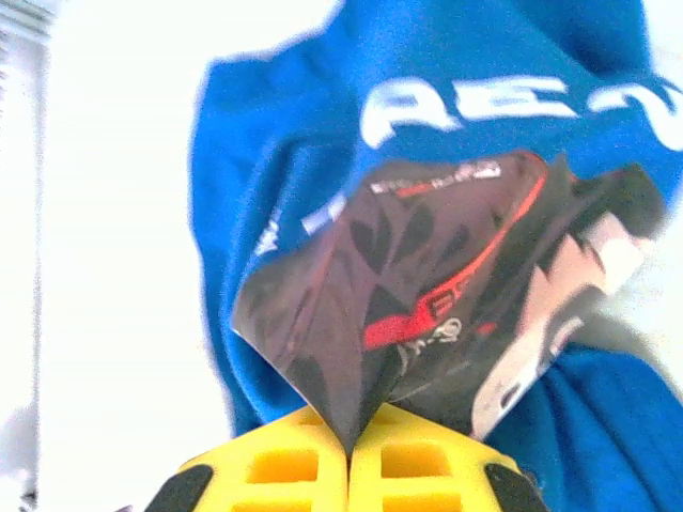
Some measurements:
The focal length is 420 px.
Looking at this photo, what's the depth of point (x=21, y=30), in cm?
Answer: 64.2 centimeters.
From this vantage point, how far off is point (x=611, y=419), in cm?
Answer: 16.7 centimeters.
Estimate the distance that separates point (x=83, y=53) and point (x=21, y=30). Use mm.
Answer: 213 millimeters.
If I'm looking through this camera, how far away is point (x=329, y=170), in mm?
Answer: 244 millimeters.
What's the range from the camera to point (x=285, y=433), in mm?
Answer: 73 millimeters.
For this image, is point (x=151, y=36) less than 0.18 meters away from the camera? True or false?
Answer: False.
